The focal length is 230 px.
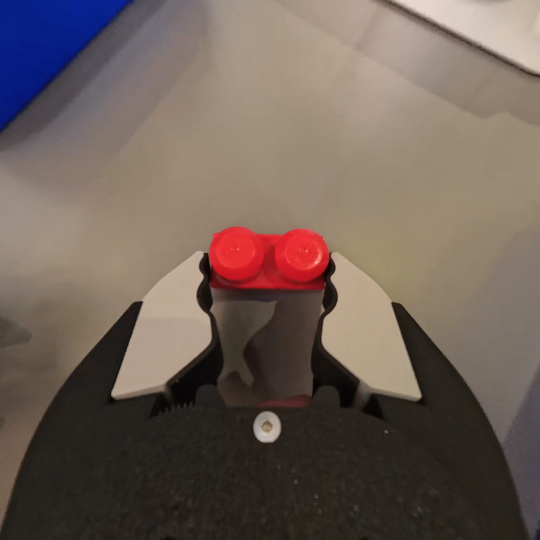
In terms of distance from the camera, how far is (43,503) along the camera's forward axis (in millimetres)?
42

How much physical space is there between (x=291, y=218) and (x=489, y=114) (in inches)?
7.34

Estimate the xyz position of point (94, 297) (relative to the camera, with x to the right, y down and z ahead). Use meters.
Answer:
(-0.117, 0.018, 0.152)

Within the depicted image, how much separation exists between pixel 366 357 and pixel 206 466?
0.163 ft

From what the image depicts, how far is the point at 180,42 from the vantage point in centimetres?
19.7

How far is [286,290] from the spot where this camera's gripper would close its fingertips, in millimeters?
28

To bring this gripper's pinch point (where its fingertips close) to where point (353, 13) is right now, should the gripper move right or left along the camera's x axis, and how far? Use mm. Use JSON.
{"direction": "right", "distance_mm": 76}

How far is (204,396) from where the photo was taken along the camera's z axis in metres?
0.058

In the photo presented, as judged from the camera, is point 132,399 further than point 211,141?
No

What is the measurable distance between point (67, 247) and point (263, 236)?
0.143 meters

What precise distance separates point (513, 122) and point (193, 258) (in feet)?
0.885

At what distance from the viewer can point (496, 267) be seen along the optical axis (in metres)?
0.158

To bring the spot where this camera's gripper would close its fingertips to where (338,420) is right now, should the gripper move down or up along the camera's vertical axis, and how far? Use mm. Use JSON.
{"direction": "down", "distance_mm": 43}

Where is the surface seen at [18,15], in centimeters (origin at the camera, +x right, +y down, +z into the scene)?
(-16.7, -16.9, 15.1)

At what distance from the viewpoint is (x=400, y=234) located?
0.534ft

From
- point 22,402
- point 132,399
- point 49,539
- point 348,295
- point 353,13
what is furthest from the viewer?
point 353,13

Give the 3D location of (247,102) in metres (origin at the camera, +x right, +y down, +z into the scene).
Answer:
(-0.018, -0.137, 0.185)

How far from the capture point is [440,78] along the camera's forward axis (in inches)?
7.52

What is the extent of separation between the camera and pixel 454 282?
0.156m

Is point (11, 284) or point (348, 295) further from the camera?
point (11, 284)

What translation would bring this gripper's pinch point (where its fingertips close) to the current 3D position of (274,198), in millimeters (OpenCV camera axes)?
(4, -43, 25)

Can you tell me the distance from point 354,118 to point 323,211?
0.086 metres

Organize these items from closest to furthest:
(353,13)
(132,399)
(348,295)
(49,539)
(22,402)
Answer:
(49,539), (132,399), (348,295), (22,402), (353,13)

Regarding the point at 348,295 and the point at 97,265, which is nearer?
the point at 348,295

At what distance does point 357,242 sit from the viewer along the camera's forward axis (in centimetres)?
16.2

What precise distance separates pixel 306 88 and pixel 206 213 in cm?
13.6

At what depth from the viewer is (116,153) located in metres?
0.174
